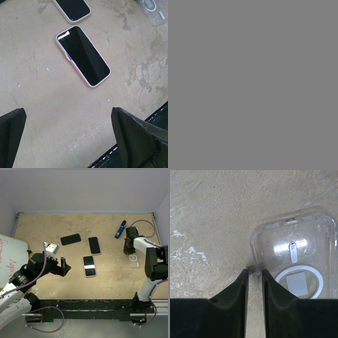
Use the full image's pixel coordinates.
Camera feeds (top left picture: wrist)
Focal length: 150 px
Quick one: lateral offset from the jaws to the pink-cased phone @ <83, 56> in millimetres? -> 23 millimetres to the right.
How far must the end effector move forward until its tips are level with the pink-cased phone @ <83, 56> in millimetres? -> I'd say 214 millimetres.
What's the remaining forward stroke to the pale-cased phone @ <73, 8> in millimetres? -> Something like 319 millimetres.
